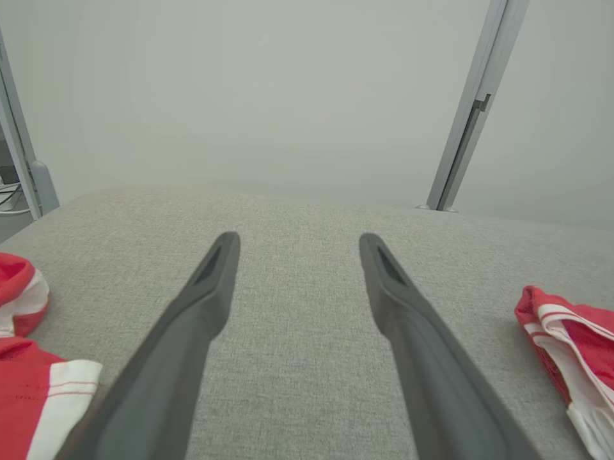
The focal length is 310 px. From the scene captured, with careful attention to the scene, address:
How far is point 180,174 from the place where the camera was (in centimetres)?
74.9

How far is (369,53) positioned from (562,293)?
0.510m

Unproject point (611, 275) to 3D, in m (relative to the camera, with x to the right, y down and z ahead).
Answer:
(0.333, 0.050, 0.331)

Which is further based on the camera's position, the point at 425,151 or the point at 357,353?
the point at 425,151

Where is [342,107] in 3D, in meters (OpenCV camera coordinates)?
(0.073, -0.254, 0.640)

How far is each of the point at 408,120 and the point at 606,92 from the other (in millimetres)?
394

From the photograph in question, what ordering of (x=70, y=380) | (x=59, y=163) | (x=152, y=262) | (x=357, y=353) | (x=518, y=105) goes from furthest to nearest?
(x=59, y=163)
(x=518, y=105)
(x=152, y=262)
(x=357, y=353)
(x=70, y=380)

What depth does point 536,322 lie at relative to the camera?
0.693ft

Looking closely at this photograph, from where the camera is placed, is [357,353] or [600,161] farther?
[600,161]

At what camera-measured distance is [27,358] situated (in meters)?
0.157

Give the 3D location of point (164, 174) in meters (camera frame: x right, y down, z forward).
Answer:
(-0.343, -0.135, 0.750)

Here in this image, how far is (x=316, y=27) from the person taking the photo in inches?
22.36

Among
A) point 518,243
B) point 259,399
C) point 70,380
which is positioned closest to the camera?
point 70,380

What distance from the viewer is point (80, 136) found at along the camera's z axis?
2.344 ft

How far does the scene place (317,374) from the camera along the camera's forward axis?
0.207 metres

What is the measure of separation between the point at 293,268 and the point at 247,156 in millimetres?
481

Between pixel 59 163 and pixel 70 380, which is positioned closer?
pixel 70 380

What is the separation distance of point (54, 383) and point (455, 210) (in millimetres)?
779

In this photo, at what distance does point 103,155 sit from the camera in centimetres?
73.6

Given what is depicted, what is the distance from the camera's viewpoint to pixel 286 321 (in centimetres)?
24.1

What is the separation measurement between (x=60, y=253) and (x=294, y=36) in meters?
0.527

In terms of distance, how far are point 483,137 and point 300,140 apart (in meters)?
0.393

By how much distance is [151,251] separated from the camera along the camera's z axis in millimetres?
306
